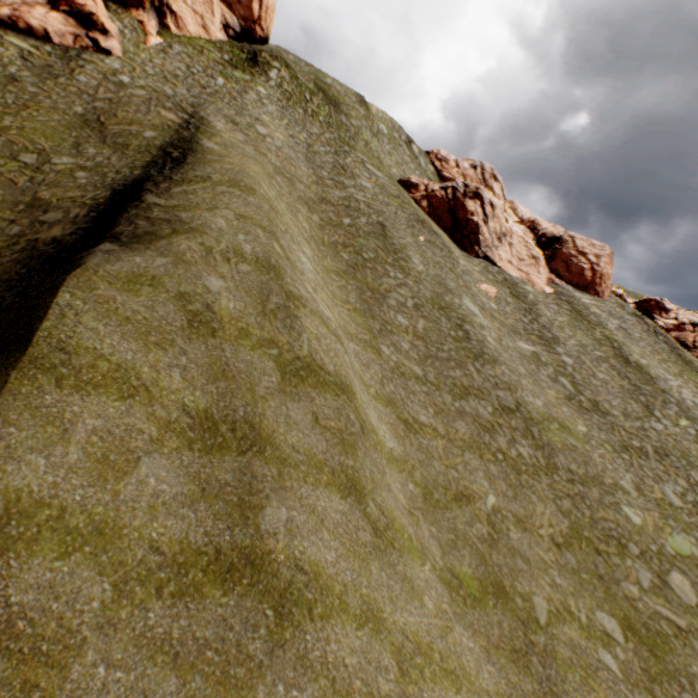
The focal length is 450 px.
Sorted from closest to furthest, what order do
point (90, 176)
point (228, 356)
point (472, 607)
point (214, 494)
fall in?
point (214, 494) → point (228, 356) → point (472, 607) → point (90, 176)

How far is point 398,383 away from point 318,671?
13.4 m

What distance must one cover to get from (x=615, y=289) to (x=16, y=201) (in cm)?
5850

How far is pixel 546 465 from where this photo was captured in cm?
2250

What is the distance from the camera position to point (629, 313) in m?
46.2

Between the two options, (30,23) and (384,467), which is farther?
(30,23)

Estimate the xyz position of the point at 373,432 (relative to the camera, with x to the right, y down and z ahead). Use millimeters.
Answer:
(869, 2894, 16093)

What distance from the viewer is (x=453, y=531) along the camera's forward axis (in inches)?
656

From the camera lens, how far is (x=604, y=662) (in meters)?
16.0

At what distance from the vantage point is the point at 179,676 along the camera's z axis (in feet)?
26.0

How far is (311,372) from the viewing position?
49.3 feet

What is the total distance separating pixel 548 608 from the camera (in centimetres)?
1638

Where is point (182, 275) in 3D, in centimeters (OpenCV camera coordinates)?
(-522, -236, 1396)

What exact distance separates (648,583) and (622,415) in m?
12.8

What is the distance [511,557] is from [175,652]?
13.0m

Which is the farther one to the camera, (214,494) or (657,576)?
(657,576)

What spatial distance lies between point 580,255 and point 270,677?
50190 mm

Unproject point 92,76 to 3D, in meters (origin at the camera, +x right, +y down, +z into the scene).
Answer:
(-17.78, -18.92, 29.95)

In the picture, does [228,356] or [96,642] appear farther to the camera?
[228,356]

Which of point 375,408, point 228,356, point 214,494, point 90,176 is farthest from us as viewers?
point 90,176

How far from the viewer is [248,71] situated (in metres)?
43.0

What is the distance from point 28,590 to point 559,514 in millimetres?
19837

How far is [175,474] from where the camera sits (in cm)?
1035
